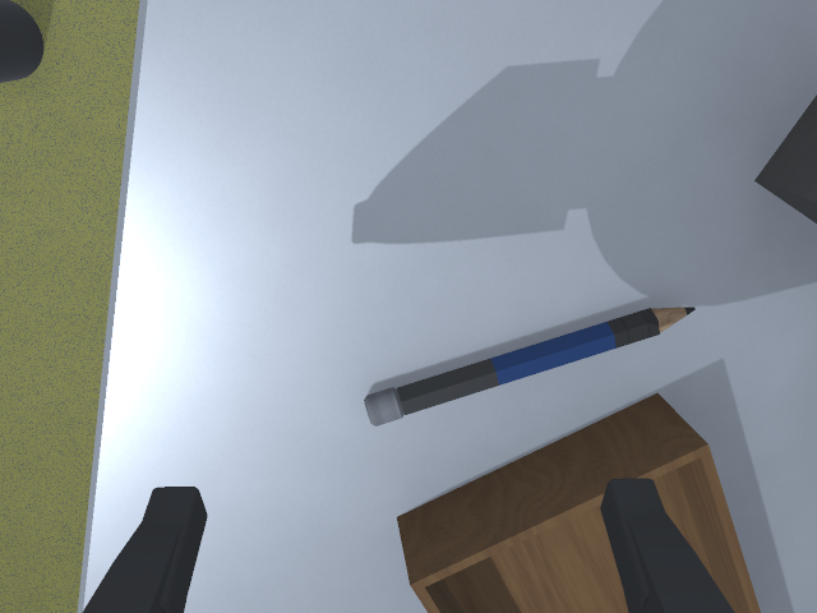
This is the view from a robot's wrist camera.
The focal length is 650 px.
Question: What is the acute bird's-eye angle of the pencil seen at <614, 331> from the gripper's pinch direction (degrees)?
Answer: 15

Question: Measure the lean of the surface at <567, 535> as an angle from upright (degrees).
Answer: 90

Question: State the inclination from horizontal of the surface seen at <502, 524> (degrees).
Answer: 90

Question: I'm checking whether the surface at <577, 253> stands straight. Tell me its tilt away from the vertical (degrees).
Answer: 90

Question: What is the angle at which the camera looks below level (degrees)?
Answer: 66

